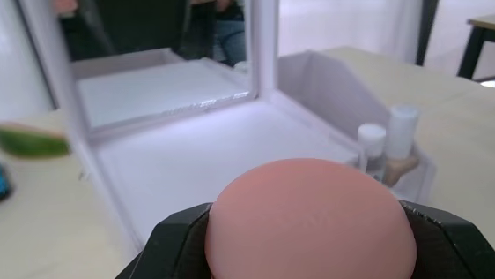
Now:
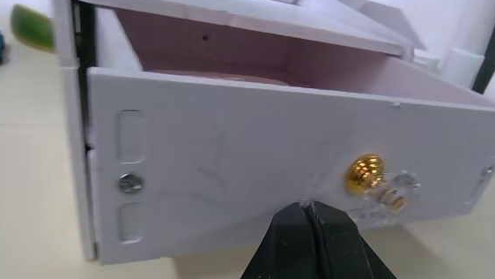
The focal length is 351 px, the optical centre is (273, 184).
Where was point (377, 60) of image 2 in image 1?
hidden
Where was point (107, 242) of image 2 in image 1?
out of view
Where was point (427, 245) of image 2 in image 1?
hidden
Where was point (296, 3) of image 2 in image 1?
[259, 101]
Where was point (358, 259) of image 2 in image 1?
on the gripper
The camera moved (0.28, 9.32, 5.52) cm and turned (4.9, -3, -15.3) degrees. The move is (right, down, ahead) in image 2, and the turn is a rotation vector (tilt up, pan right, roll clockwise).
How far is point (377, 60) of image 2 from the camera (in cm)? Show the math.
Match in image 1: hidden, so can't triangulate
Depth by eye ≈ 18.9 cm
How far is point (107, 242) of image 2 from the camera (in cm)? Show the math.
Match in image 1: out of view, so can't triangulate
Depth by eye ≈ 8.8 cm
